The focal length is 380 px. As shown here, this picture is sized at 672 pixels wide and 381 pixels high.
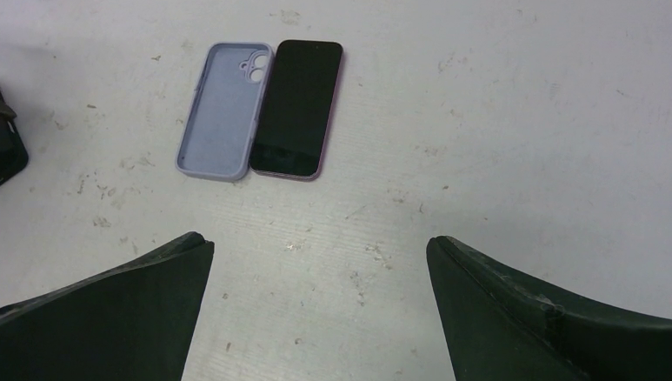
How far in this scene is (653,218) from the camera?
30.9cm

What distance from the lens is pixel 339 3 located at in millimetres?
411

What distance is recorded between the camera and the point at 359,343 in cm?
31.3

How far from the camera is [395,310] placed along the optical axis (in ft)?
1.037

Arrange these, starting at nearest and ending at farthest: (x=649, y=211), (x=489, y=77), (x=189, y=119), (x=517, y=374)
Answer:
(x=517, y=374), (x=649, y=211), (x=489, y=77), (x=189, y=119)

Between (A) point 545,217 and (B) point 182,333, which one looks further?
(A) point 545,217

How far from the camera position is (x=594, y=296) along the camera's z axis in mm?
299

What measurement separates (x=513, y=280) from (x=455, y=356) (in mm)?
40

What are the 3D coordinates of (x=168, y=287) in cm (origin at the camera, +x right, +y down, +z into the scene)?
(-4.9, 2.8, 10.8)

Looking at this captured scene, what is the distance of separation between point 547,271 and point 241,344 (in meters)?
0.264

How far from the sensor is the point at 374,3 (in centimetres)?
40.4

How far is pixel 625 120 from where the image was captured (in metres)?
0.334

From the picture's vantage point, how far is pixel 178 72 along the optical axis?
0.415 m

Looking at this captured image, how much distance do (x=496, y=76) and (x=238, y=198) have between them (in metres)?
0.273

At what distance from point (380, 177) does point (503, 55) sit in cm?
17.0

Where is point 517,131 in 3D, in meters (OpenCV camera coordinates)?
(0.164, -0.053, 0.345)

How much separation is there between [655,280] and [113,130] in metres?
0.524

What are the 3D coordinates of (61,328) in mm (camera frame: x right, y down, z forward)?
(-48, 24, 64)

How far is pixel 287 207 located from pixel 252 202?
35 mm

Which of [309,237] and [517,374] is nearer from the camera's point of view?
[517,374]

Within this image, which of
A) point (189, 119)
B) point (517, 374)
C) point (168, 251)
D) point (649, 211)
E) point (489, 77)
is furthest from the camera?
point (189, 119)

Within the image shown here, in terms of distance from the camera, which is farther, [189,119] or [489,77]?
[189,119]

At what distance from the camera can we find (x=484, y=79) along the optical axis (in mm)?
363
